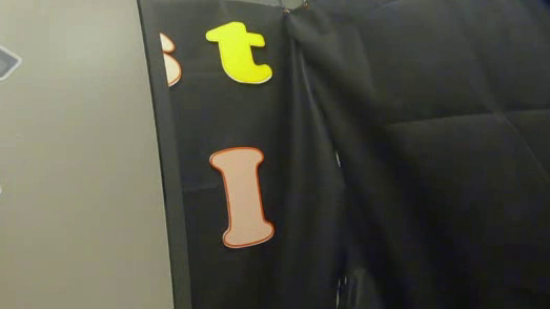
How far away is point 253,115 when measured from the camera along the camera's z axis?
0.98 metres

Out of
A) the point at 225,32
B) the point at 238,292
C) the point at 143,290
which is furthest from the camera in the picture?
the point at 225,32

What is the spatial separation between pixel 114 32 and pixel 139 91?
73 millimetres

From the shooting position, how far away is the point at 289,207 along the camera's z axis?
98.2 centimetres

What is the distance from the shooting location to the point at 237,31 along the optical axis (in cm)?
104.3

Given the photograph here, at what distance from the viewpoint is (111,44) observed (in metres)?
0.26

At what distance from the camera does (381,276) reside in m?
0.89

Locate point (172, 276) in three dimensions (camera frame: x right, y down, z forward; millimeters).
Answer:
(-86, 121, 263)

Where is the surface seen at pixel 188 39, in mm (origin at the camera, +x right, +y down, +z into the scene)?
(-219, -404, 947)

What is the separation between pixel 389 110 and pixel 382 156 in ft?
0.44

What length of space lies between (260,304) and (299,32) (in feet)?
3.29

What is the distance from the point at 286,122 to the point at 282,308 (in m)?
0.64

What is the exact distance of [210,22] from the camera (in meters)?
1.01

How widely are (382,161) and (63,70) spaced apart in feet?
2.59

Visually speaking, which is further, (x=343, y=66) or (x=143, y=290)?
(x=343, y=66)

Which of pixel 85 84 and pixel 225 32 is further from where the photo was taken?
pixel 225 32

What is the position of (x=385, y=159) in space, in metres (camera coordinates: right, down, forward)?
(0.296, -0.004, 0.861)

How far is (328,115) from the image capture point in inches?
40.72

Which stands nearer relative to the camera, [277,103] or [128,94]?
[128,94]

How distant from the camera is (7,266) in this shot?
16.6 cm

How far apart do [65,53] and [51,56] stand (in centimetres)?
1.3

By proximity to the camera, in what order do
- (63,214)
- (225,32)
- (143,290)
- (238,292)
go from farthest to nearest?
(225,32) → (238,292) → (143,290) → (63,214)

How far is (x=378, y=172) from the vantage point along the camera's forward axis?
886mm
